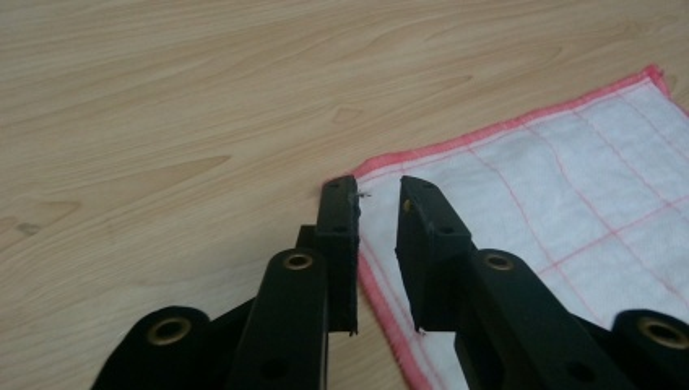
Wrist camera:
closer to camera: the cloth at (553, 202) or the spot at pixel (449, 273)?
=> Pretty sure it's the spot at pixel (449, 273).
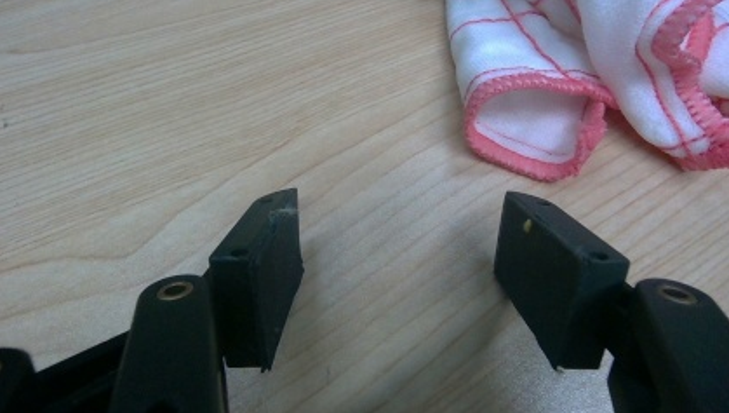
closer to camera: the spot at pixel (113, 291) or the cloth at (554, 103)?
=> Pretty sure it's the spot at pixel (113, 291).
